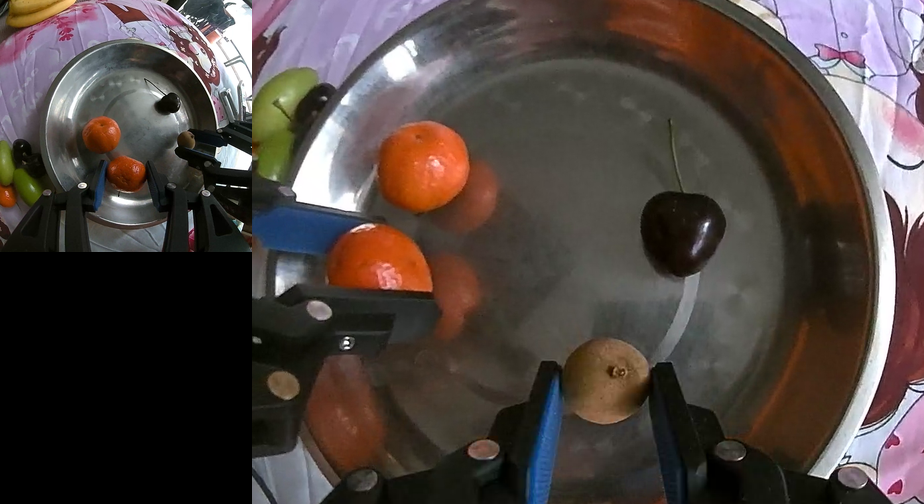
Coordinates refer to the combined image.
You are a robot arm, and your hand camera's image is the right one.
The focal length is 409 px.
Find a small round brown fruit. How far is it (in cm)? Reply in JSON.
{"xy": [605, 380], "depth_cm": 10.7}
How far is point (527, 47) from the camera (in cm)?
16.1
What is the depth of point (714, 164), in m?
0.146
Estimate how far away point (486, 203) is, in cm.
15.7
